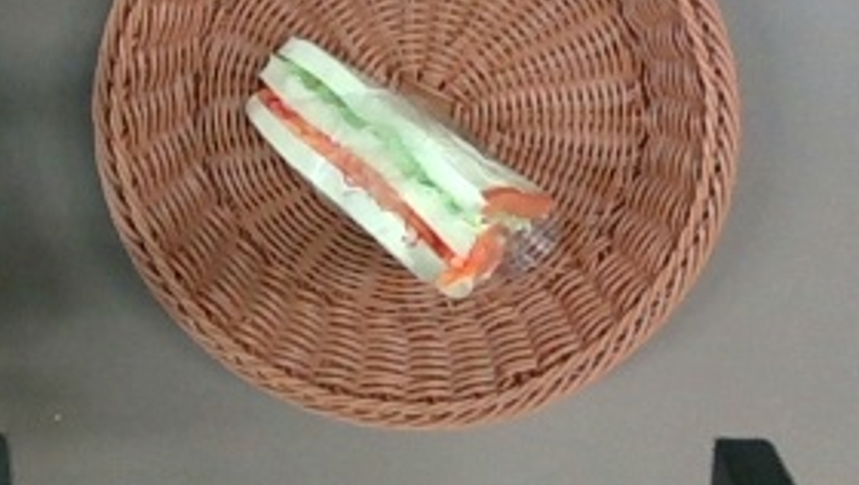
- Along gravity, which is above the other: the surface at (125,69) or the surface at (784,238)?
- The surface at (125,69).
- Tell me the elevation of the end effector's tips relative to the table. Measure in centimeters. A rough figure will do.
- Around 43cm.
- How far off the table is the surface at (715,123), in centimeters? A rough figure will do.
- Around 6cm.
